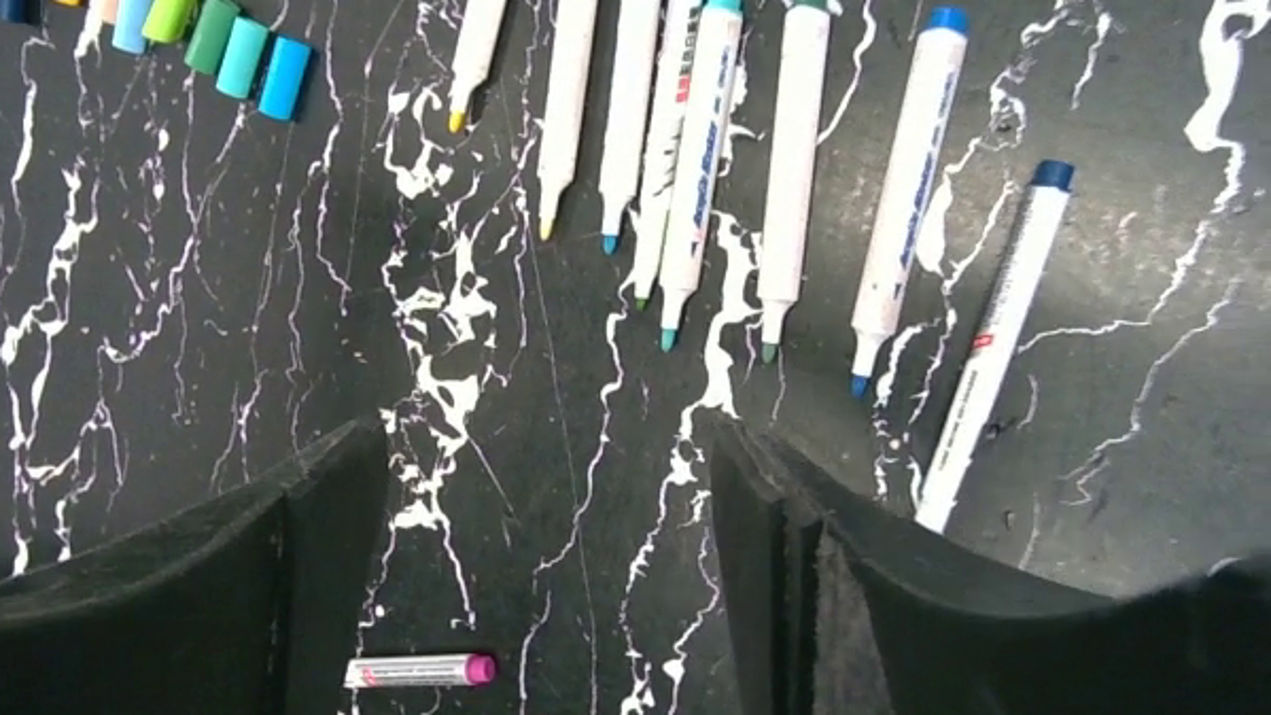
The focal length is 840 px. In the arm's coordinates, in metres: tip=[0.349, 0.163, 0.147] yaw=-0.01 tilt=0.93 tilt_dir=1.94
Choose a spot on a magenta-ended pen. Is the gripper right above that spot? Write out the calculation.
Magenta-ended pen: pixel (461, 669)
Where the gripper would land: (736, 377)
Offset right in the picture ≈ -0.100 m
Offset up in the picture ≈ -0.113 m
Picture right, in the arm's axes = (cos(yaw), sin(yaw)) = (cos(-0.01), sin(-0.01)) = (1.000, -0.010)
Picture up, in the arm's axes = (-sin(yaw), cos(yaw)) = (0.010, 1.000)
Move = offset right × picture right + offset up × picture up = -0.100 × (1.000, -0.010) + (-0.113) × (0.010, 1.000) = (-0.101, -0.112) m
New position = tip + move = (0.349, 0.163) + (-0.101, -0.112) = (0.248, 0.051) m
Length of the move = √((-0.101)² + (-0.112)²) = 0.151 m
Lined up (within 0.02 m)? 0.151 ≥ 0.02, so no
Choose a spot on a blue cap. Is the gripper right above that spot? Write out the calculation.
Blue cap: pixel (1051, 172)
Where the gripper would land: (736, 377)
Offset right in the picture ≈ 0.087 m
Offset up in the picture ≈ 0.059 m
Picture right, in the arm's axes = (cos(yaw), sin(yaw)) = (cos(-0.01), sin(-0.01)) = (1.000, -0.010)
Picture up, in the arm's axes = (-sin(yaw), cos(yaw)) = (0.010, 1.000)
Move = offset right × picture right + offset up × picture up = 0.087 × (1.000, -0.010) + 0.059 × (0.010, 1.000) = (0.088, 0.058) m
New position = tip + move = (0.349, 0.163) + (0.088, 0.058) = (0.437, 0.221) m
Length of the move = √(0.088² + 0.058²) = 0.105 m
Lined up (within 0.02 m)? 0.105 ≥ 0.02, so no
